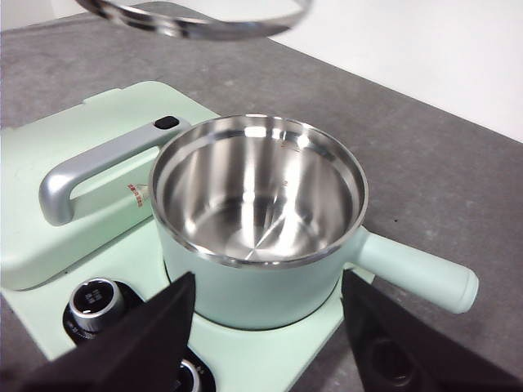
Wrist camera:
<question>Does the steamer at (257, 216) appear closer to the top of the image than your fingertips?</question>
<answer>Yes.</answer>
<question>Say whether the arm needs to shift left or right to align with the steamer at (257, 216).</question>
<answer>I'm going with left.</answer>
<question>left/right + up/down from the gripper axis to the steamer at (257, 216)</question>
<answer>Move 0.010 m to the left and 0.072 m down.</answer>
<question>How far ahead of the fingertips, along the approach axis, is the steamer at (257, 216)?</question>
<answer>It's 0.210 m.</answer>
